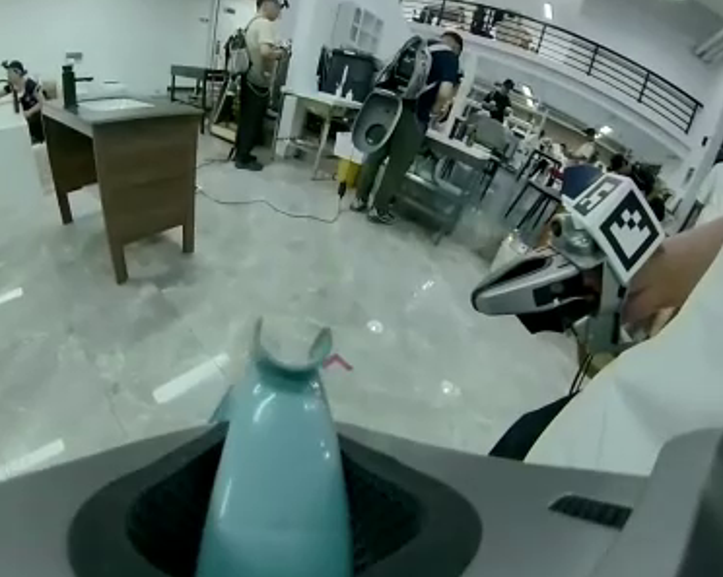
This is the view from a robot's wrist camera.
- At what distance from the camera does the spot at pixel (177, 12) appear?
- 3.078 m.
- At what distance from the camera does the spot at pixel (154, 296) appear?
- 1.041 m.
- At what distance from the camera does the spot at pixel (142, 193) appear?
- 0.903 m.
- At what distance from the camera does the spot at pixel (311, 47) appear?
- 2.544 m.
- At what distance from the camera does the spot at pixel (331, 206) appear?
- 2.342 m.
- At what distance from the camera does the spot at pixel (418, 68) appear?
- 1.793 m.
